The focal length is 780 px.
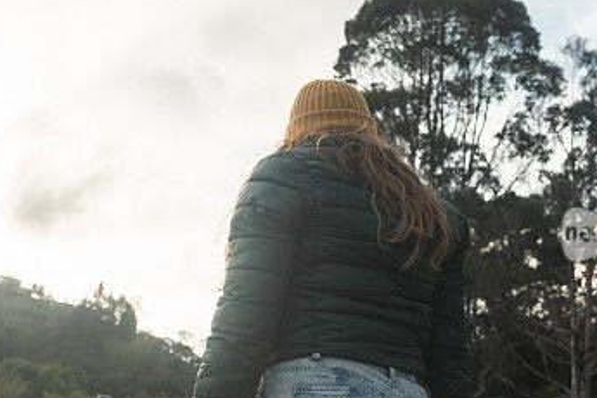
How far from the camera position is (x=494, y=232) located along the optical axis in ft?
70.0

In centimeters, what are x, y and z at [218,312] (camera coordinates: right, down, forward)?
(-16, 23, 154)

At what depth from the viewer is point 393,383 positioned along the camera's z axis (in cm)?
154

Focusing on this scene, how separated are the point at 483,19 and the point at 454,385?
1942cm

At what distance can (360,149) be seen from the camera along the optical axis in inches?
70.8

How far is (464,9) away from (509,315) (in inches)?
341

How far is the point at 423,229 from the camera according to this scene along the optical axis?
5.54ft

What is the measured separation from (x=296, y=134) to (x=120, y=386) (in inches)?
2804

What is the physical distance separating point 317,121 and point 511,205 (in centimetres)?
2011

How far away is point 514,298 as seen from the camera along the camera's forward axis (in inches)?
882

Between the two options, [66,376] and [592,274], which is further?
[66,376]

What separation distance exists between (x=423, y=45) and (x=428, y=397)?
1941 cm

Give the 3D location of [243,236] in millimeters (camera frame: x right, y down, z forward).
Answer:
(-117, 79, 1621)

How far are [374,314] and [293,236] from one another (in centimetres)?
23

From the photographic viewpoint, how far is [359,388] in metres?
1.46

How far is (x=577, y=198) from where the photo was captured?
21716 millimetres

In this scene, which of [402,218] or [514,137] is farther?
[514,137]

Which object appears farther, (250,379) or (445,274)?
(445,274)

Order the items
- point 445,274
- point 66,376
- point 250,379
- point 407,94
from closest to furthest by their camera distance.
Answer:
1. point 250,379
2. point 445,274
3. point 407,94
4. point 66,376

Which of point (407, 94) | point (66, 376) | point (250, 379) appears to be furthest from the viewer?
point (66, 376)

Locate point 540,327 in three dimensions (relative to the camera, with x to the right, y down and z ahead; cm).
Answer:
(702, 378, 2294)

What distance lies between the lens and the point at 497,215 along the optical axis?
69.4ft

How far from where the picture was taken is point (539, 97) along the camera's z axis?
21.3 meters
